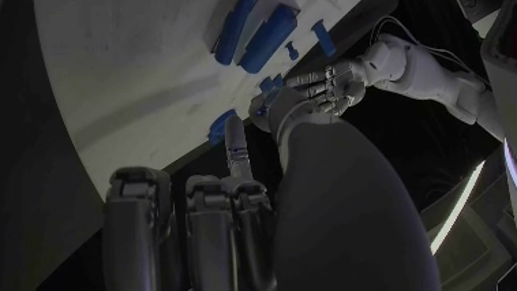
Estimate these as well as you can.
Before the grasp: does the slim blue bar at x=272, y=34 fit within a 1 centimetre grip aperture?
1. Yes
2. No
2
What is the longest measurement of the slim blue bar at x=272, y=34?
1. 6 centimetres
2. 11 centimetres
1
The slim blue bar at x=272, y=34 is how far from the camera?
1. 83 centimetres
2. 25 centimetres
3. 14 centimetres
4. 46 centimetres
3
